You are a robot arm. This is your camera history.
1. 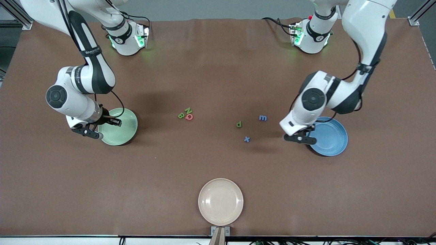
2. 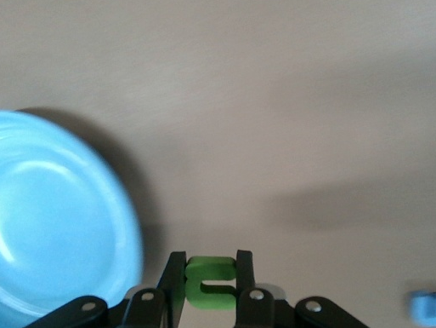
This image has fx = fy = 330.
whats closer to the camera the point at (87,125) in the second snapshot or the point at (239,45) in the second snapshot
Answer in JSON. {"answer": "point at (239,45) in the second snapshot"}
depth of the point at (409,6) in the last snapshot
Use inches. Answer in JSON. {"answer_in": 7.6}
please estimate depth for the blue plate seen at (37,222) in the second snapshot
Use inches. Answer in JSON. {"answer_in": 10.8}
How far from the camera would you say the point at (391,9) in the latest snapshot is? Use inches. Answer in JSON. {"answer_in": 7.7}
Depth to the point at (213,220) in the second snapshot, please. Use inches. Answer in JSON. {"answer_in": 9.8}
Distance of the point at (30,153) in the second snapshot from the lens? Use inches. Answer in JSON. {"answer_in": 10.2}
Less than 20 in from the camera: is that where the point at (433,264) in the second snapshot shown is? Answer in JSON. {"answer": true}
